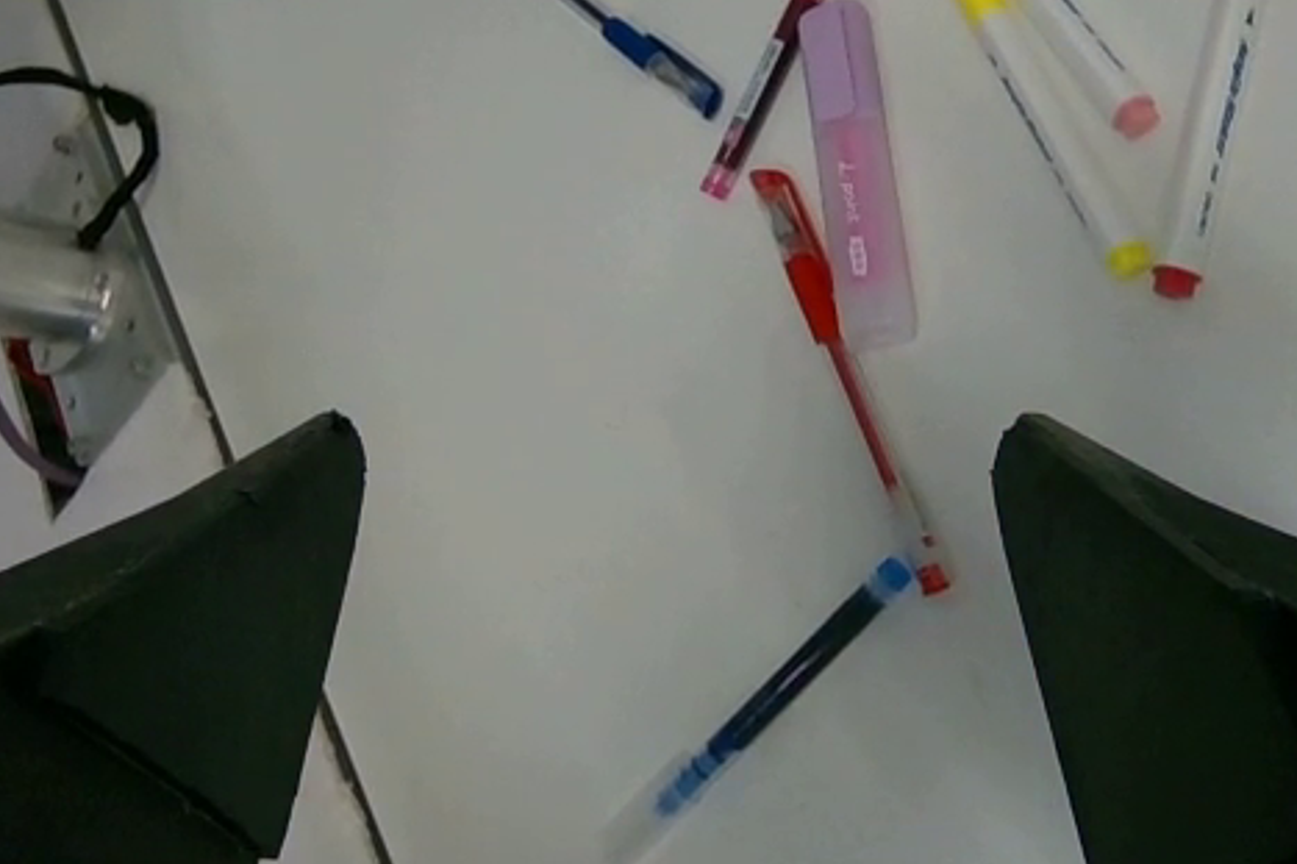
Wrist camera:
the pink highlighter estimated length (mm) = 116
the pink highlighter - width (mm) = 23
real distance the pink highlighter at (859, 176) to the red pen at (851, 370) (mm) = 61
